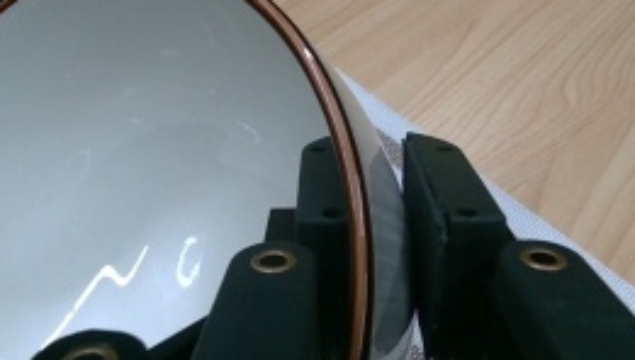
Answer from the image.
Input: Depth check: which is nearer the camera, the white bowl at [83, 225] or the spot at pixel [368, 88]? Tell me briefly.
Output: The white bowl at [83, 225], by the look of it.
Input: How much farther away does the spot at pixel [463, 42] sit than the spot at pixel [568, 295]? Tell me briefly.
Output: 245 mm more distance.
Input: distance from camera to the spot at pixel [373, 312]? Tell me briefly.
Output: I'd say 77 mm.
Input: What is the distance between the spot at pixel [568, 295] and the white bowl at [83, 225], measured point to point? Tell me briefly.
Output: Just about 162 mm.
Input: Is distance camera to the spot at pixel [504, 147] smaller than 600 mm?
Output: yep
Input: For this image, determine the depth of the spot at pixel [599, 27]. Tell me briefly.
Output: 301 mm from the camera.
